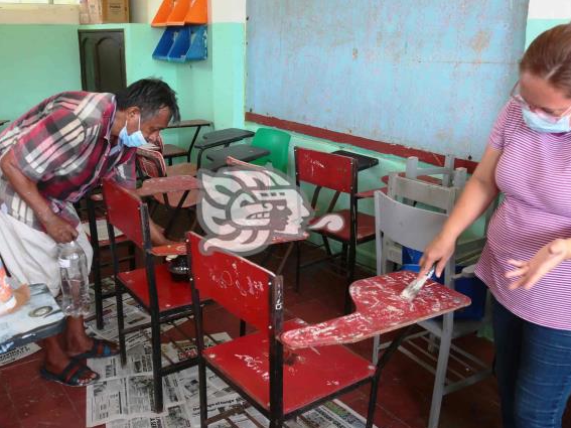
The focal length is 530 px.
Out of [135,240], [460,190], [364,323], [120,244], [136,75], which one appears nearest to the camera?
[364,323]

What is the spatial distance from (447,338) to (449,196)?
0.56m

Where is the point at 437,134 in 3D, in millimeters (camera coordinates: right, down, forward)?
(815, -427, 2892)

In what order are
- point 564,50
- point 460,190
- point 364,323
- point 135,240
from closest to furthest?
point 564,50
point 364,323
point 135,240
point 460,190

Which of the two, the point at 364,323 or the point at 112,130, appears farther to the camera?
the point at 112,130

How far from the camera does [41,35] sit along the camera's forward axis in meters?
5.64

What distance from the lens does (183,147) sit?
494 cm

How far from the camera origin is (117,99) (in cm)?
202

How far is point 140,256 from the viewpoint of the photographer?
3.52m

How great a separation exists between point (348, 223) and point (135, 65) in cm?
313

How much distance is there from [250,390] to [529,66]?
42.1 inches

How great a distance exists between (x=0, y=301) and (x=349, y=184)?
6.10ft

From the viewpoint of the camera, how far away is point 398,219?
75.2 inches

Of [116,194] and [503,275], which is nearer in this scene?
[503,275]

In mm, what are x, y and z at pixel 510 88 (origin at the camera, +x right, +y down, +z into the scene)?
(1046, -587, 2523)

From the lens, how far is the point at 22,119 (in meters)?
2.00

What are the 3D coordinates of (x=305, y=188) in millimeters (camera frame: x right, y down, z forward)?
(142, -179, 3810)

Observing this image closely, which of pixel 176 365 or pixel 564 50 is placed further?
pixel 176 365

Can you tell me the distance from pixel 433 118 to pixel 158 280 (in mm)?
1691

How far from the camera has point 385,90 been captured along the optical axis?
3.13 m

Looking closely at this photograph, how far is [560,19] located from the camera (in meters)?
2.21

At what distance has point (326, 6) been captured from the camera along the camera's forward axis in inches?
133

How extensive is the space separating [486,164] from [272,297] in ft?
2.29
